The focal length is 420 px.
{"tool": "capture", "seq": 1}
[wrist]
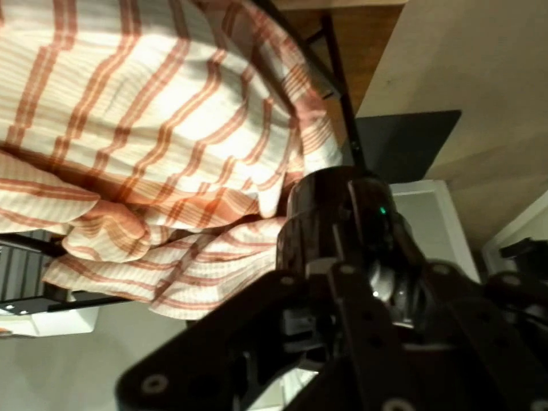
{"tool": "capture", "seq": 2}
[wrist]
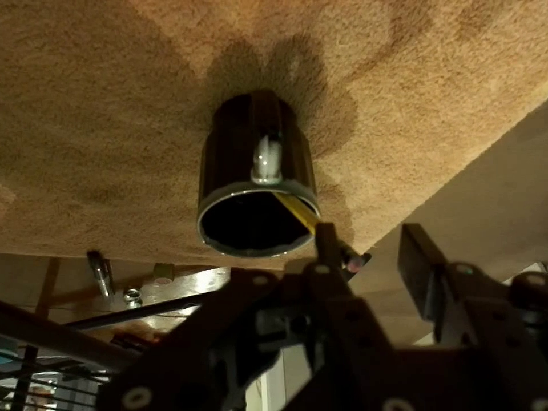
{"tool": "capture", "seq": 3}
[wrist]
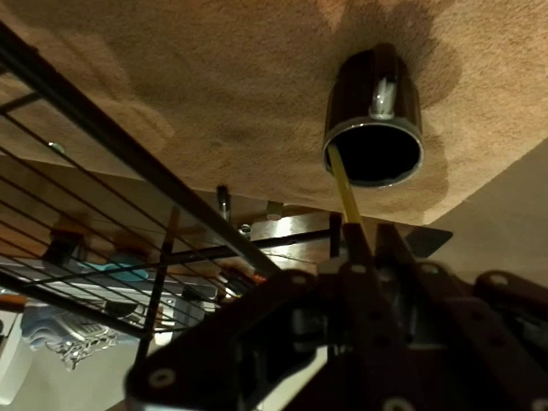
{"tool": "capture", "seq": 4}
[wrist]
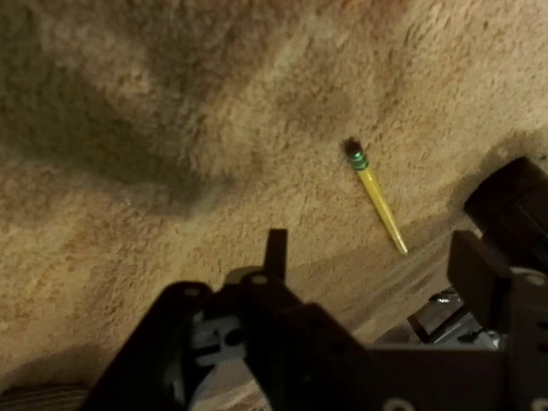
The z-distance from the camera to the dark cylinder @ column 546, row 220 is 0.25m.
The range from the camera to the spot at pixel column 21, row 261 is 0.15m.
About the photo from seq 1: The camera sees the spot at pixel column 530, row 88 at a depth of 1.85m.
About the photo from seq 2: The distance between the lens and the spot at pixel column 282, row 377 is 2.17m.
